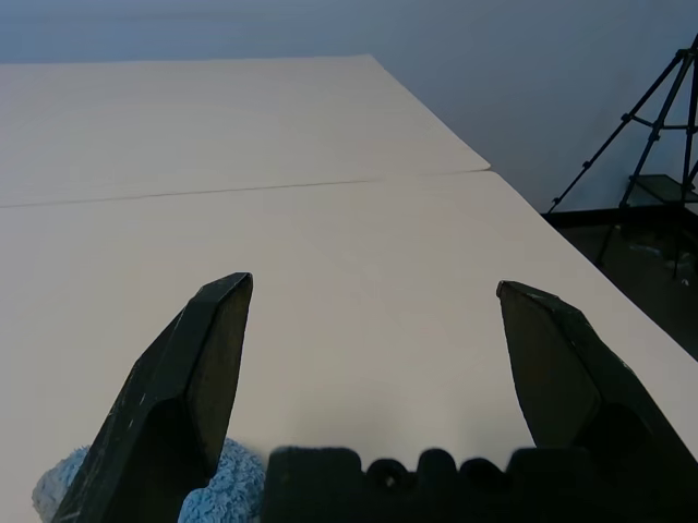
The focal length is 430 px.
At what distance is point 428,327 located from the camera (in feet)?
0.791

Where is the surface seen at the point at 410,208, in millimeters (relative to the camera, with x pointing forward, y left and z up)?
(344, -54, 42)

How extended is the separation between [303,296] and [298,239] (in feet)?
0.207

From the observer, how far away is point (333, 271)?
0.282 m

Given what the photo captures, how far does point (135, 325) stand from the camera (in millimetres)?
245

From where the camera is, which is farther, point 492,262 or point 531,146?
point 531,146

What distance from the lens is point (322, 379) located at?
0.214 metres

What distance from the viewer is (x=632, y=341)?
0.230 metres

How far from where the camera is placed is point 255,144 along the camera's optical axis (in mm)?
455

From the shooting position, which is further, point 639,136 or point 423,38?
point 639,136

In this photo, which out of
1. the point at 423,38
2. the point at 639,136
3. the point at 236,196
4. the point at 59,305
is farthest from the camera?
the point at 639,136

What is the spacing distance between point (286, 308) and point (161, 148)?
0.291 meters

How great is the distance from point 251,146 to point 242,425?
32.8 cm

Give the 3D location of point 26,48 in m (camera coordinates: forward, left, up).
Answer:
(0.742, 0.553, 0.374)

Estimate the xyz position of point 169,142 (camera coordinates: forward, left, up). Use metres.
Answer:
(0.466, 0.189, 0.131)

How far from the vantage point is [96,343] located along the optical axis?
0.771 feet

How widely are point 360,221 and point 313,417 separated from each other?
0.171m

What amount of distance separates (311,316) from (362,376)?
5.1 cm

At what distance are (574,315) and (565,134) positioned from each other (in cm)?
136.2

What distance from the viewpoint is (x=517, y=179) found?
1313 mm

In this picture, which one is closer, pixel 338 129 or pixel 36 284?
pixel 36 284

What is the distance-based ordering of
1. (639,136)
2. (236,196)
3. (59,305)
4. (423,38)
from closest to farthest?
(59,305) → (236,196) → (423,38) → (639,136)

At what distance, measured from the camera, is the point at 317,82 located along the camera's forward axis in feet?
2.073
